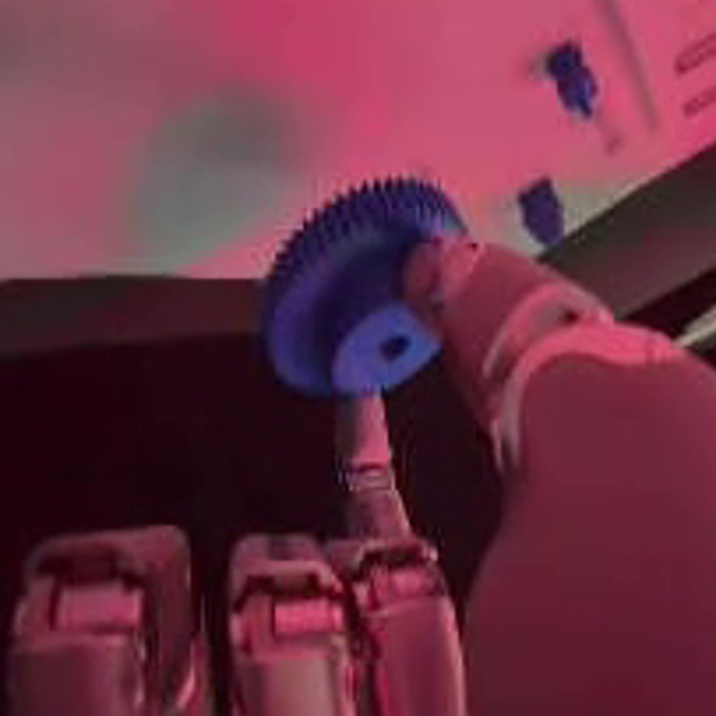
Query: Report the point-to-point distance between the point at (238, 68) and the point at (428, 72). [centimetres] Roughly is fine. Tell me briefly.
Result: About 6cm.
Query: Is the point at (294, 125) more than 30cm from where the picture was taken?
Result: No
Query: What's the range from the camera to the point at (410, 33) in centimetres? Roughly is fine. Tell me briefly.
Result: That's 13cm.
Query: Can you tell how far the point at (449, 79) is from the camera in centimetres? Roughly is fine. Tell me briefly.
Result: Approximately 15cm.
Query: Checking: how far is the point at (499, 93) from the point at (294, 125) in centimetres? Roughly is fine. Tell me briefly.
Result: Around 7cm.
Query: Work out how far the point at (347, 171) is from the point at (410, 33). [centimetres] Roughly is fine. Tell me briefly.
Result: My estimate is 5cm.
